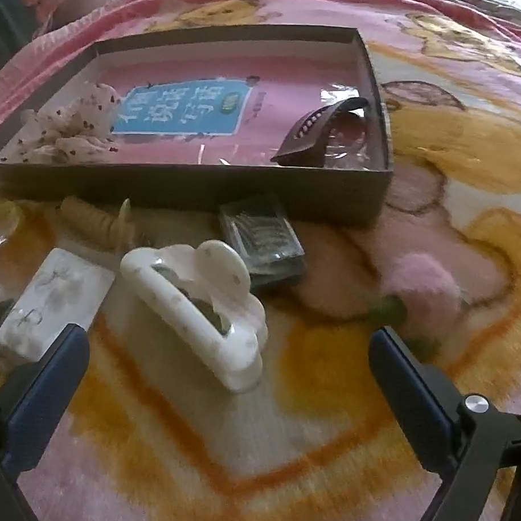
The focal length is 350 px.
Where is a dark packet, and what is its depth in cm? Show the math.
Pixel: (261, 235)
Opposite edges: (241, 199), (284, 284)
Size in pixels = √((284 − 241)² + (284 − 199)²) = 95 px
Real size ≈ 4.7 cm
Depth = focal length × real size ÷ size in pixels = 350 × 4.7 ÷ 95 = 17.3 cm
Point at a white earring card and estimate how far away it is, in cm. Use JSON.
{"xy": [55, 303], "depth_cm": 15.2}
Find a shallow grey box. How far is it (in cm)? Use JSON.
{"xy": [175, 187], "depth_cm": 18.5}
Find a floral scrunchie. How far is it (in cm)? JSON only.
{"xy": [72, 127], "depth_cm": 24.8}
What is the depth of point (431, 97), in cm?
26.2
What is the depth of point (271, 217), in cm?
16.4
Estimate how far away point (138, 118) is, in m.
0.274
